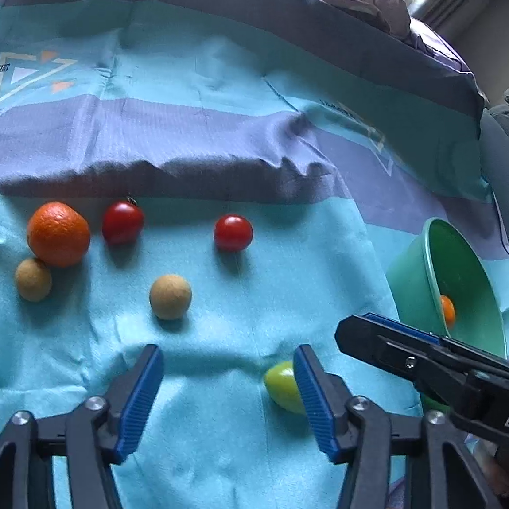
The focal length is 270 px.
1. Could a parallel gripper set to 10mm close around the small red tomato at (233, 231)? (yes/no)
No
2. need width of the tan ball at (171, 294)
Use mm.
25
3. closer to camera: the small red tomato at (233, 231) or the tan ball at (171, 294)?
tan ball
4. What's the 3D distance the small red tomato at (233, 231) to the green fruit at (280, 382) (mm)?
105
